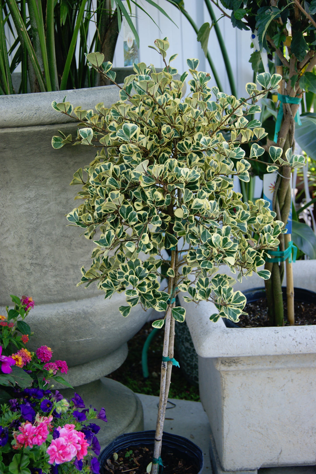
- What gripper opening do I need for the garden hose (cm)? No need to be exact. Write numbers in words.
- Two centimetres
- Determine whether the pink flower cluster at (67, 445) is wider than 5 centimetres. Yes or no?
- Yes
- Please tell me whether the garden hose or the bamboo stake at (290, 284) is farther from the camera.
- The garden hose
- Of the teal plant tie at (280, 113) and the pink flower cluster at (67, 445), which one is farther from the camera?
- The teal plant tie
